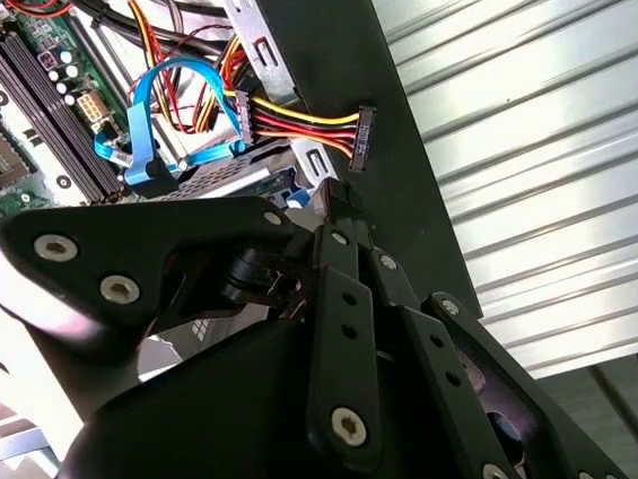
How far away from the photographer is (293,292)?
0.115 meters

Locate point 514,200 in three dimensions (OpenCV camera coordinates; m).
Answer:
(0.164, -0.033, 0.379)

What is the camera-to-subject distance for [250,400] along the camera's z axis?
0.229ft

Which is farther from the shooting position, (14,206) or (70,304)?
(14,206)

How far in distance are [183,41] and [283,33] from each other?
129mm

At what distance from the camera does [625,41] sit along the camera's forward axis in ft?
1.030

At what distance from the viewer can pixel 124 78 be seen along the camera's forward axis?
327 millimetres

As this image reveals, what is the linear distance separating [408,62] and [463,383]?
28.6 centimetres

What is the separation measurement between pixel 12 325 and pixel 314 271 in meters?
0.058

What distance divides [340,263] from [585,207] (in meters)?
0.347

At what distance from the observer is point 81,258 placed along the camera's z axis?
0.237 ft

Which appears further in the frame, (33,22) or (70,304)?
(33,22)

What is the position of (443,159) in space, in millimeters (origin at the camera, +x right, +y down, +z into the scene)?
(100, -64, 362)

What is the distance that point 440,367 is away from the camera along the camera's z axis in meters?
0.088

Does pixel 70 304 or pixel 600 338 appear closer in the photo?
pixel 70 304

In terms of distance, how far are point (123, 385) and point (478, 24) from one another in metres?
0.328

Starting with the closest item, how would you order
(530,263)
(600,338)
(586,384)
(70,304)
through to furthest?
(70,304) → (530,263) → (600,338) → (586,384)

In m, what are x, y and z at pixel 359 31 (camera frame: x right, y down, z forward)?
(0.014, -0.073, 0.157)

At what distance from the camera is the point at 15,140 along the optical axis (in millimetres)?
344

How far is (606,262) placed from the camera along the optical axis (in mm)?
404

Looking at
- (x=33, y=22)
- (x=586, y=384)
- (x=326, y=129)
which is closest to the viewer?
(x=326, y=129)

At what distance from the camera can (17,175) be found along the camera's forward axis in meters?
0.356

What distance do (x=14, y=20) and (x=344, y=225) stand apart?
1.013ft
